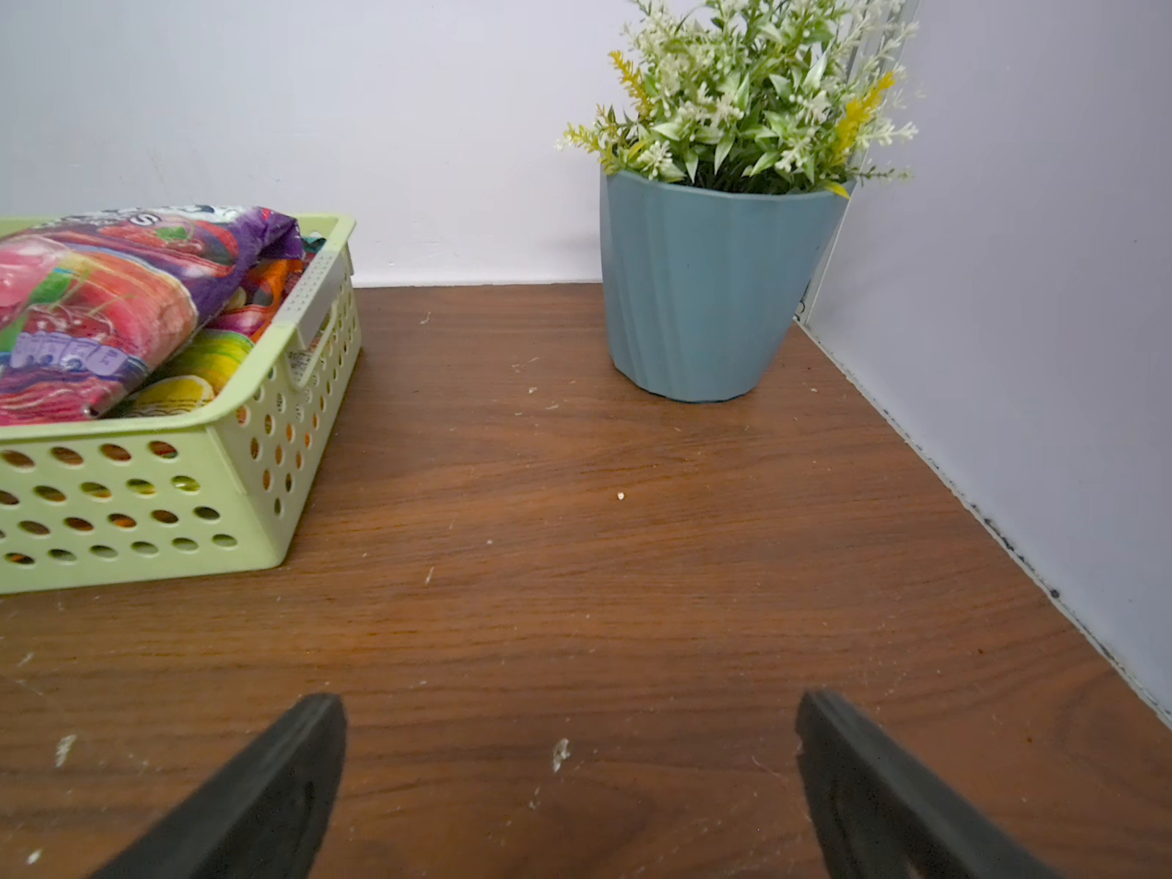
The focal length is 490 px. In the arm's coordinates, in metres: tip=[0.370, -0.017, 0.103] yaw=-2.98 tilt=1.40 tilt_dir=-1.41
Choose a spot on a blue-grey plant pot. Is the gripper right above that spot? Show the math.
Blue-grey plant pot: pixel (700, 289)
Where the gripper would land: (548, 872)
Gap right in the image ≈ 0.083 m
Gap up in the image ≈ 0.209 m
Image right, in the arm's axes = (cos(yaw), sin(yaw)) = (cos(-2.98), sin(-2.98)) = (-0.987, -0.161)
Image up, in the arm's axes = (-sin(yaw), cos(yaw)) = (0.161, -0.987)
Move = gap right · image right + gap up · image up = 0.083 · (-0.987, -0.161) + 0.209 · (0.161, -0.987) = (-0.048, -0.220) m
Target = tip + move = (0.370, -0.017) + (-0.048, -0.220) = (0.322, -0.237) m
Distance to move = √((-0.048)² + (-0.220)²) = 0.225 m
Lined up (within 0.02 m)? 0.225 ≥ 0.02, so no
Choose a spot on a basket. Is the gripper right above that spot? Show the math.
Basket: pixel (53, 516)
Where the gripper would land: (548, 872)
Gap right in the image ≈ -0.181 m
Gap up in the image ≈ 0.082 m
Image right, in the arm's axes = (cos(yaw), sin(yaw)) = (cos(-2.98), sin(-2.98)) = (-0.987, -0.161)
Image up, in the arm's axes = (-sin(yaw), cos(yaw)) = (0.161, -0.987)
Move = gap right · image right + gap up · image up = -0.181 · (-0.987, -0.161) + 0.082 · (0.161, -0.987) = (0.192, -0.052) m
Target = tip + move = (0.370, -0.017) + (0.192, -0.052) = (0.562, -0.069) m
Distance to move = √(0.192² + (-0.052)²) = 0.199 m
Lined up (within 0.02 m)? 0.199 ≥ 0.02, so no
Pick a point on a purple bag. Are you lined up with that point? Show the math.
Purple bag: pixel (16, 320)
Where the gripper would land: (548, 872)
Gap right in the image ≈ -0.190 m
Gap up in the image ≈ 0.119 m
Image right, in the arm's axes = (cos(yaw), sin(yaw)) = (cos(-2.98), sin(-2.98)) = (-0.987, -0.161)
Image up, in the arm's axes = (-sin(yaw), cos(yaw)) = (0.161, -0.987)
Move = gap right · image right + gap up · image up = -0.190 · (-0.987, -0.161) + 0.119 · (0.161, -0.987) = (0.207, -0.087) m
Target = tip + move = (0.370, -0.017) + (0.207, -0.087) = (0.577, -0.104) m
Distance to move = √(0.207² + (-0.087)²) = 0.225 m
Lined up (within 0.02 m)? 0.225 ≥ 0.02, so no
